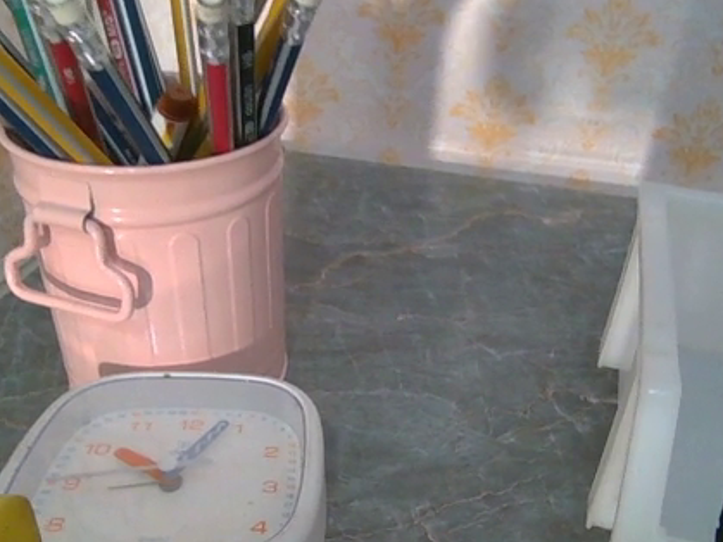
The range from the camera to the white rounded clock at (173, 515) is nineteen centimetres.
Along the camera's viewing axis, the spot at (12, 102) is eighteen centimetres out.
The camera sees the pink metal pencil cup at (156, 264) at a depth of twenty-two centimetres.
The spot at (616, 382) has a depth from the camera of thirty centimetres.
